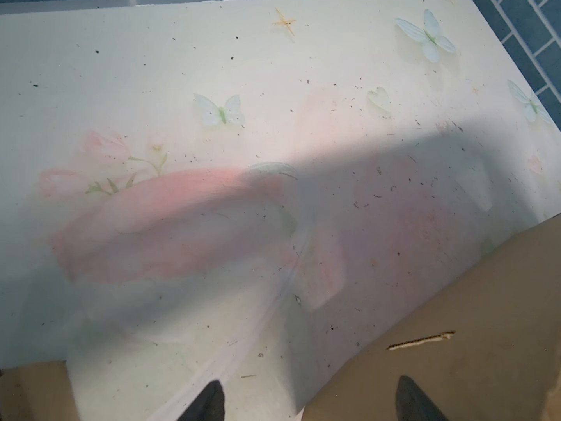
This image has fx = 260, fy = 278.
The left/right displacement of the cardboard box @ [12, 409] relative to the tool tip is 117mm left.
